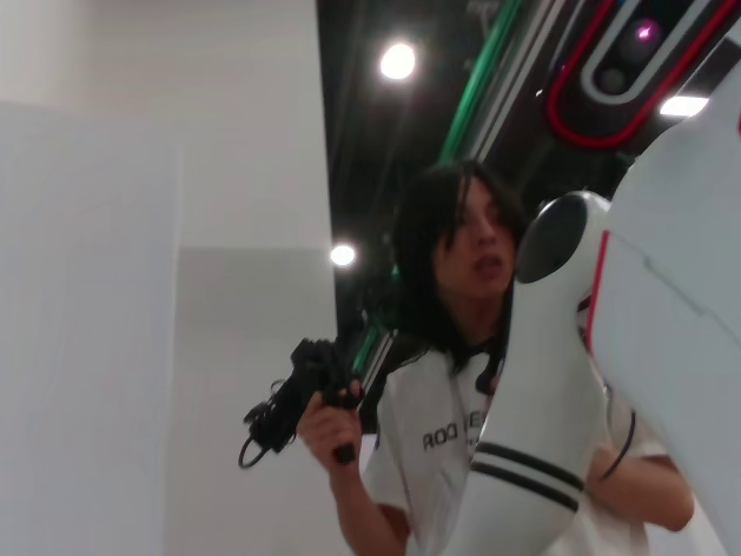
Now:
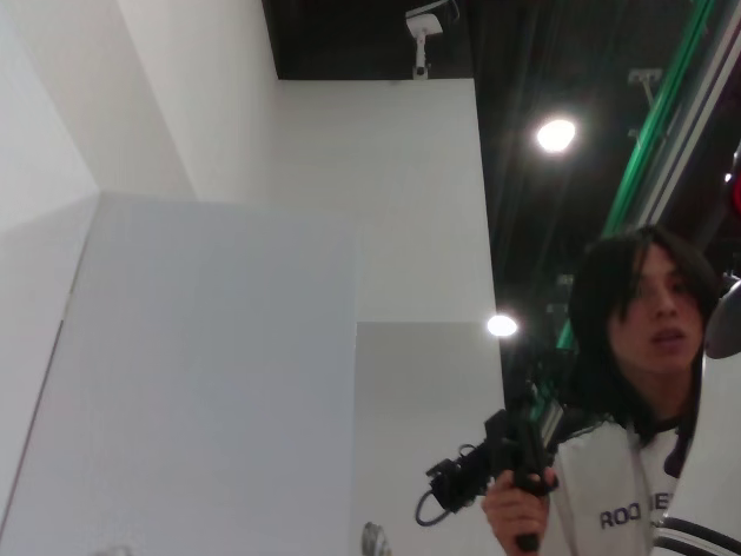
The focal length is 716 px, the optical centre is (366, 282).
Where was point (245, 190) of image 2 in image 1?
[58, 97]
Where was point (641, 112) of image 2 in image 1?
[477, 44]
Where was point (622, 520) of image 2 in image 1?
[441, 440]
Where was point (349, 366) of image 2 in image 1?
[169, 294]
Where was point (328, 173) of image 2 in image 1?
[155, 85]
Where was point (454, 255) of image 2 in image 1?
[291, 180]
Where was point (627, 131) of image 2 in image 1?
[462, 63]
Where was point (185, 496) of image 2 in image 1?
out of view
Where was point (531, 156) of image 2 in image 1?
[373, 83]
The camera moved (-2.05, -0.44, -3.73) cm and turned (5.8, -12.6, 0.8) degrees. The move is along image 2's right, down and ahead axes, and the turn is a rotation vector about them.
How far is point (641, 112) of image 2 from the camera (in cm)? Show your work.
Same point in image 1: (477, 44)
Lens distortion: small
Without the rotation = (477, 44) rotated by (-5.8, 12.6, -0.8) degrees = (638, 108)
Parallax in y = 108 - 112 = -4 px, too small to triangulate
Depth by eye ≈ 366.2 cm
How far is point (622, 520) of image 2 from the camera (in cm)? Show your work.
Same point in image 1: (441, 440)
Lens distortion: small
Without the rotation = (441, 440) rotated by (-5.8, 12.6, -0.8) degrees = (615, 526)
Parallax in x = 615 - 622 = -7 px, too small to triangulate
Depth by eye ≈ 95.4 cm
